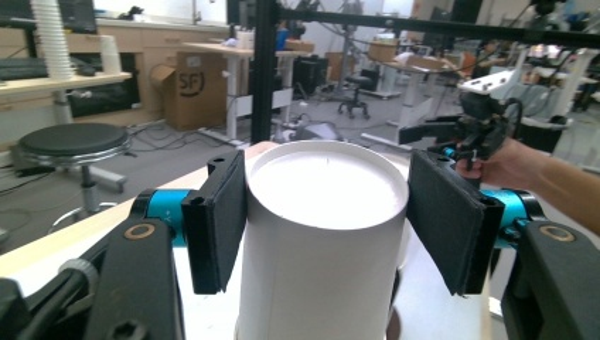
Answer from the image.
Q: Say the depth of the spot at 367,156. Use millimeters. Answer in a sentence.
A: Along the camera's viewing axis, the spot at 367,156 is 121 millimeters out.
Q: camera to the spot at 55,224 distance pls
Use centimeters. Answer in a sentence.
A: Measured from the camera, the spot at 55,224 is 138.2 centimeters away.
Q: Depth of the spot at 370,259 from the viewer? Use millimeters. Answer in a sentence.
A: The camera sees the spot at 370,259 at a depth of 86 millimeters.
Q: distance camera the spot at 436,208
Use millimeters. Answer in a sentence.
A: The z-distance from the camera to the spot at 436,208 is 85 millimeters.
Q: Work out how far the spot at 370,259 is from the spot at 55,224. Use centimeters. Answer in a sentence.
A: A straight line from the spot at 370,259 to the spot at 55,224 would be 173.3 centimeters long.
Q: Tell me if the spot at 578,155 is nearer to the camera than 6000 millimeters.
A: yes
